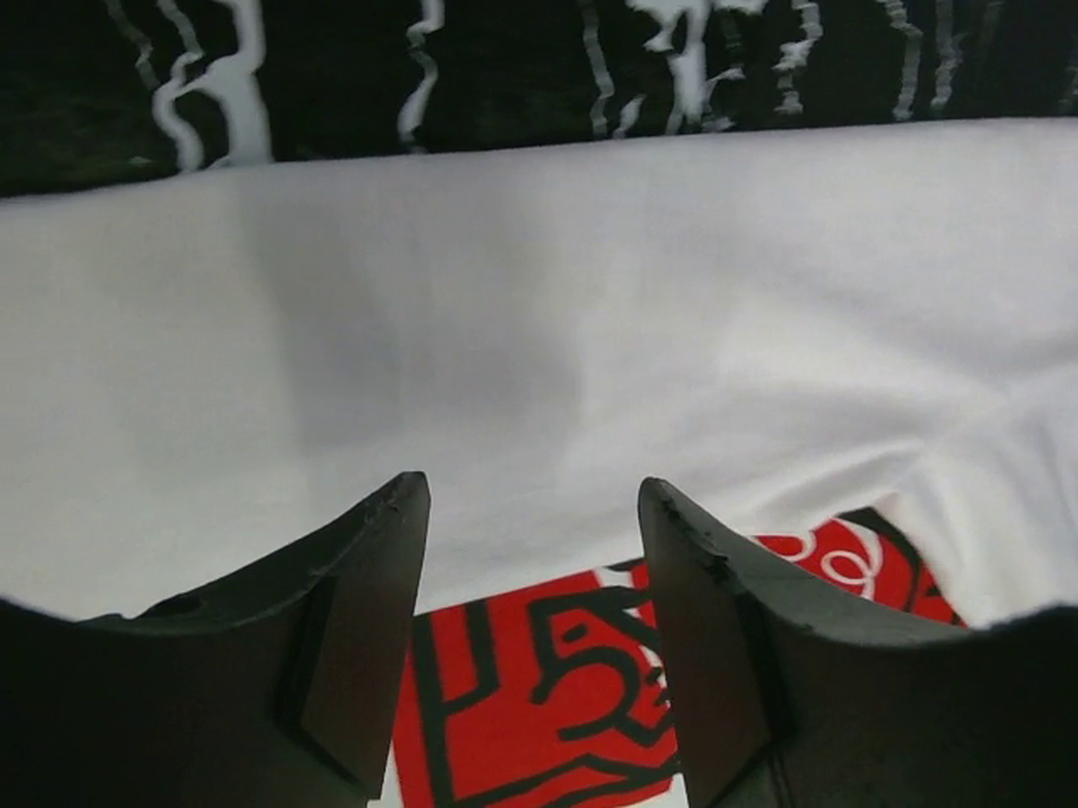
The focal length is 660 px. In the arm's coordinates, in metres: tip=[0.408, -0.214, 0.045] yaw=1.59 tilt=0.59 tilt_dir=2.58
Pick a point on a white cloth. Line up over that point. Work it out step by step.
White cloth: pixel (802, 327)
Spot straight below the gripper: (495, 442)
Error right in the image ≈ 0.093 m
Error up in the image ≈ 0.025 m
Image right, in the arm's axes = (cos(yaw), sin(yaw)) = (cos(1.59), sin(1.59)) = (-0.019, 1.000)
Image up, in the arm's axes = (-sin(yaw), cos(yaw)) = (-1.000, -0.019)
Move = error right × image right + error up × image up = 0.093 × (-0.019, 1.000) + 0.025 × (-1.000, -0.019) = (-0.027, 0.093) m
Target = tip + move = (0.408, -0.214) + (-0.027, 0.093) = (0.381, -0.121) m
Length of the move = √((-0.027)² + 0.093²) = 0.097 m
Lined up before moving (within 0.02 m)? 0.097 ≥ 0.02, so no
